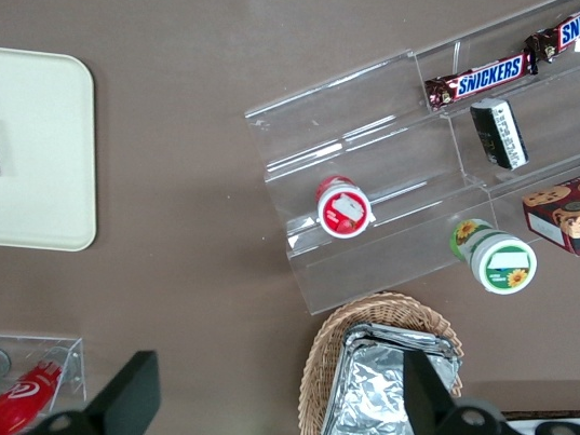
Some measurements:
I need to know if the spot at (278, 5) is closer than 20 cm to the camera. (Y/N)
N.
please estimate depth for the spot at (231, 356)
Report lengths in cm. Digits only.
64.7
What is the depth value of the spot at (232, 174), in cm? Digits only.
57.5
